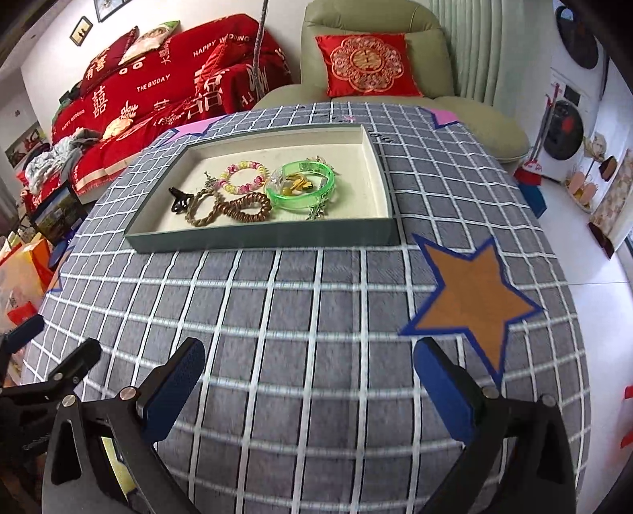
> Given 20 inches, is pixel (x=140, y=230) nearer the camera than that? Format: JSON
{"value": true}
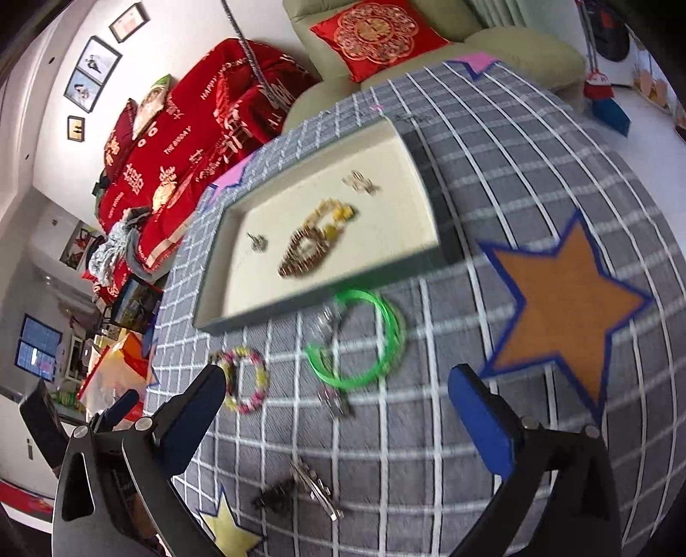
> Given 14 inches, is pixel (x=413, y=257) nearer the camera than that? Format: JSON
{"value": true}
